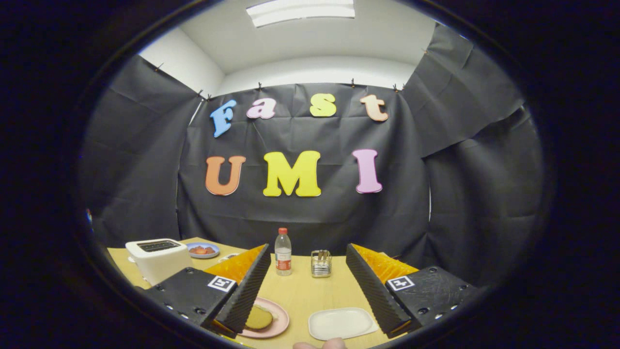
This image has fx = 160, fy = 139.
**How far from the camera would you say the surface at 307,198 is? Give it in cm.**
91.0 cm

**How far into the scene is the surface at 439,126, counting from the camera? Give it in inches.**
26.2 in

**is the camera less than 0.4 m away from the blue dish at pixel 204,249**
nope

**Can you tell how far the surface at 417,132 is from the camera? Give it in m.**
0.901 m

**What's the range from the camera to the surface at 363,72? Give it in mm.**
1266 mm

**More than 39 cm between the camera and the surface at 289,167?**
yep

